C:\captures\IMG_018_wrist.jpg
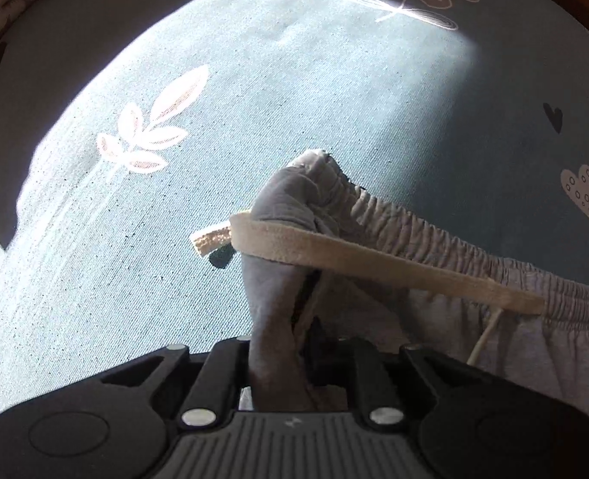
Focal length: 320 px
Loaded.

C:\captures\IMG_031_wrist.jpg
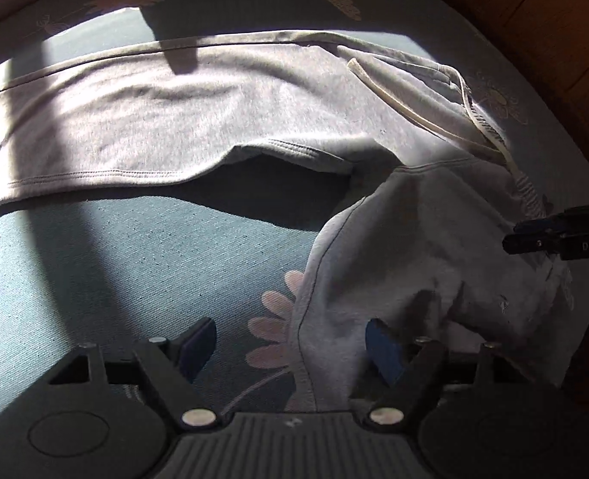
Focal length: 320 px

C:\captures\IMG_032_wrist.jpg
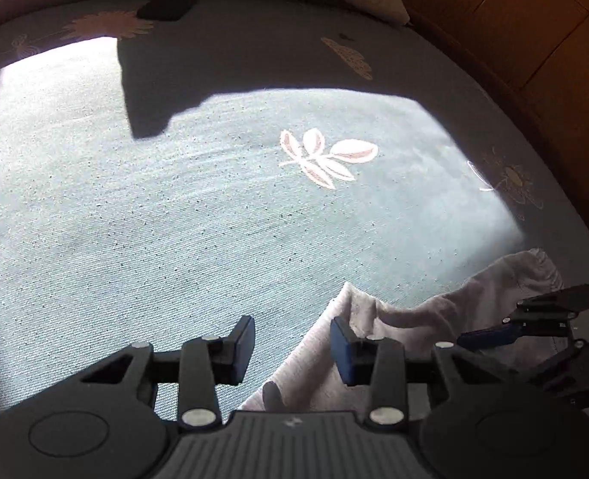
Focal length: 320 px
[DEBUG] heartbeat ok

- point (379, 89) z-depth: 421 mm
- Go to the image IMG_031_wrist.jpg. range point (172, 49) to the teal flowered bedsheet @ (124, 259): 275 mm
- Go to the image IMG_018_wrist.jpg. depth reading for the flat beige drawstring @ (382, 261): 127 mm
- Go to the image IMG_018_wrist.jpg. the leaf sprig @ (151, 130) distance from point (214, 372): 217 mm
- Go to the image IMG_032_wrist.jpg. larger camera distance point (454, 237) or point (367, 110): point (367, 110)
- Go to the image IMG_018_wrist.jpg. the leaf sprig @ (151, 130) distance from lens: 230 mm
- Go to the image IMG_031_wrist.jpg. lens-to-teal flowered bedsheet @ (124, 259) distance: 223 mm
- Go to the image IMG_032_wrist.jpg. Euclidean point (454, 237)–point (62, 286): 334 mm
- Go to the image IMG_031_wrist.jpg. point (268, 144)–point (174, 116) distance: 109 mm
